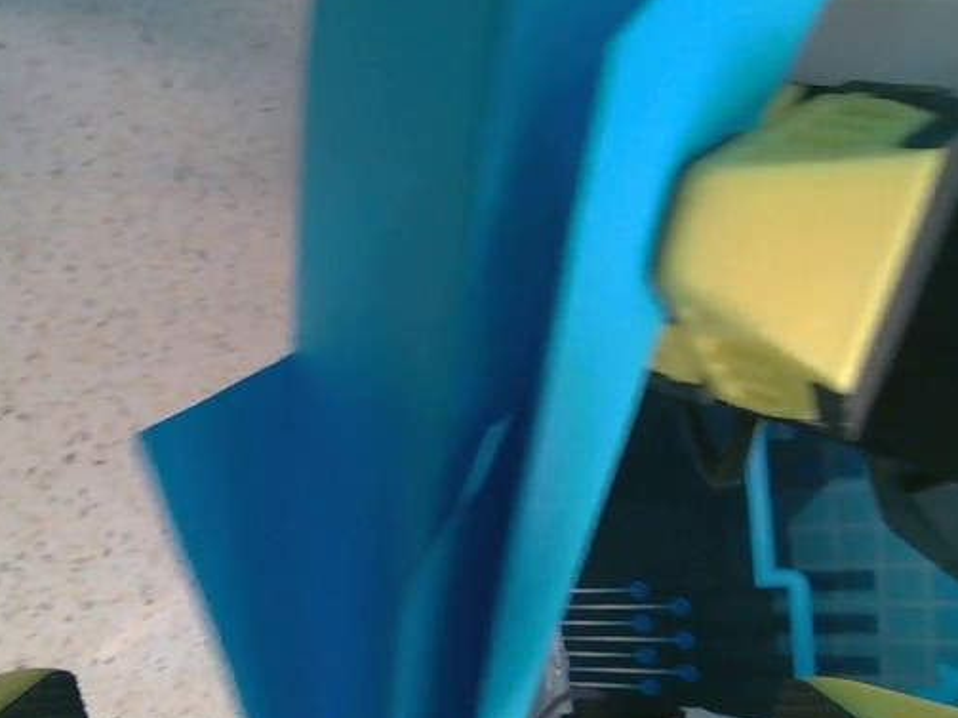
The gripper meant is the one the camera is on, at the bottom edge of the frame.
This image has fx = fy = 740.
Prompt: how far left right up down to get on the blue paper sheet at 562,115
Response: right: 0.015 m, then up: 0.067 m

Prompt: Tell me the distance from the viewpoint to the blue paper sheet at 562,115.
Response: 0.084 m

